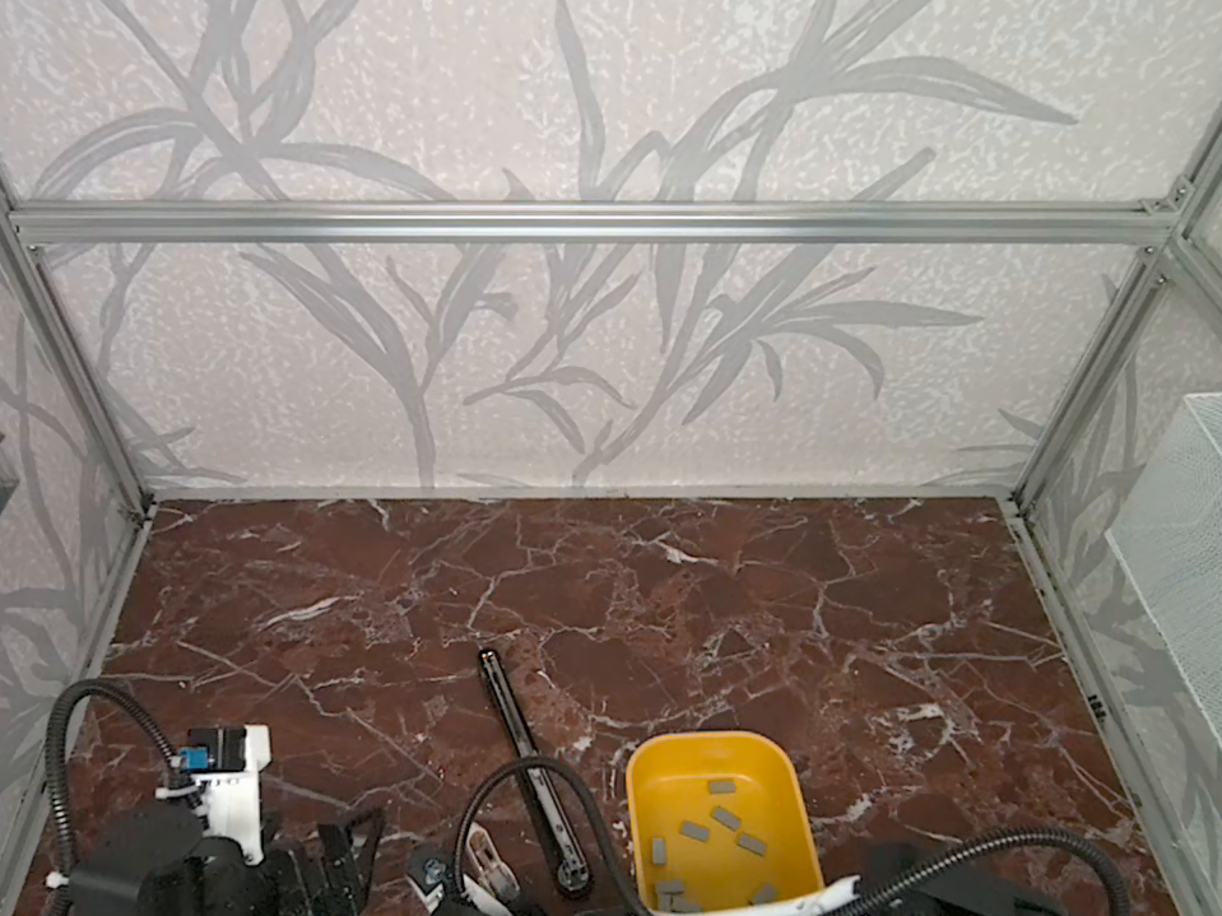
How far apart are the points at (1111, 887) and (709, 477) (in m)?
0.851
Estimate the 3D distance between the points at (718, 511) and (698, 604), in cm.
16.3
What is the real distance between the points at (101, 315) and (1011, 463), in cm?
115.3
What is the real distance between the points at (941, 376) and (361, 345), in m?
0.706
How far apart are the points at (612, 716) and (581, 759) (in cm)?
6.2
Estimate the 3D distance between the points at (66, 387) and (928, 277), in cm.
99.3
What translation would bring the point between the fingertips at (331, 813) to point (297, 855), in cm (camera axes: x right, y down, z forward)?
0.2, 0.0, -10.7
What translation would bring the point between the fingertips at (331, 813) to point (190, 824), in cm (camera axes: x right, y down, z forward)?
-3.9, -4.0, -18.5
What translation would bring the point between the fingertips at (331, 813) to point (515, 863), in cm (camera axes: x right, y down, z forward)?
13.5, 9.9, 20.0
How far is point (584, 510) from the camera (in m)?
1.230
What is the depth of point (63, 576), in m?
1.117
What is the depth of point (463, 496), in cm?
124.3
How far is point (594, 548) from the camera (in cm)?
118.2
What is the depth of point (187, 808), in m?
0.548
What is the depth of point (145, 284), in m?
1.034
